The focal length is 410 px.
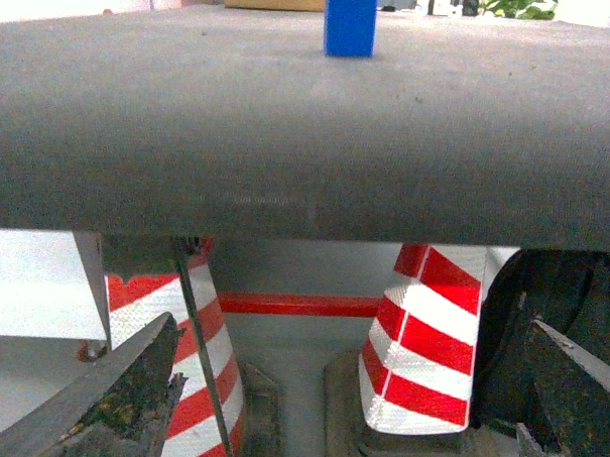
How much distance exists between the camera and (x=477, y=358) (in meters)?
0.821

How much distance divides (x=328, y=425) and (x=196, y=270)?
1.612ft

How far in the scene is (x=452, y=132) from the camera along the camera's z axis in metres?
0.235

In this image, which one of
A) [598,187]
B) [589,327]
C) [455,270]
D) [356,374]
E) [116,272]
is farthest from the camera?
[356,374]

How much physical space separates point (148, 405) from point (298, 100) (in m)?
0.206

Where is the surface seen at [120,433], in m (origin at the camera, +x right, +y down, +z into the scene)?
(-0.034, 0.038, 0.074)

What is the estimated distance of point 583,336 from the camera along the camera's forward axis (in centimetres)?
74.8

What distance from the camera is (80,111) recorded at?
24.7 cm

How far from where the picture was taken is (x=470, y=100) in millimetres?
252

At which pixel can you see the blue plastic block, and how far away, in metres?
(351, 21), 0.361 metres

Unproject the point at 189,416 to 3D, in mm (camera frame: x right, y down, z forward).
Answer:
(-187, 304, 650)

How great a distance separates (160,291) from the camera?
0.487m

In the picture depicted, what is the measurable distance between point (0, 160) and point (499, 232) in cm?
30.3

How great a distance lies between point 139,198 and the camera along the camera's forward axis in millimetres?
246

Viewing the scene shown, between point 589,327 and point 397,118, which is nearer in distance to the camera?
point 397,118

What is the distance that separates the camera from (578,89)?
213mm

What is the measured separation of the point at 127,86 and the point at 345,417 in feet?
2.675
